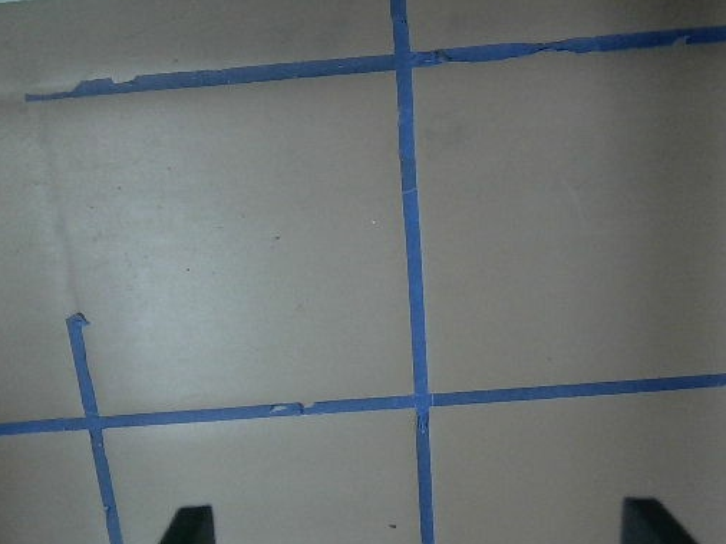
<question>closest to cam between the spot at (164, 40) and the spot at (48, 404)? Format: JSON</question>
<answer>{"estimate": "spot at (164, 40)"}</answer>
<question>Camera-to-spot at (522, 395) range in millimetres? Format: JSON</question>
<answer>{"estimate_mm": 492}</answer>
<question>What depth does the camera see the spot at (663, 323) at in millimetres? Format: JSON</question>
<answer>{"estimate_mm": 476}</answer>
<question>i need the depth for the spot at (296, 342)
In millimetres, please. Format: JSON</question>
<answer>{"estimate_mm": 483}</answer>
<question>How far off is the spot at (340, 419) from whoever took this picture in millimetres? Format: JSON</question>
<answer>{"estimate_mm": 499}</answer>
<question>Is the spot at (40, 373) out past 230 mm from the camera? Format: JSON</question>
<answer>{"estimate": true}</answer>
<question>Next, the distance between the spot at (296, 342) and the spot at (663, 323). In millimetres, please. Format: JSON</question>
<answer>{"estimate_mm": 266}</answer>
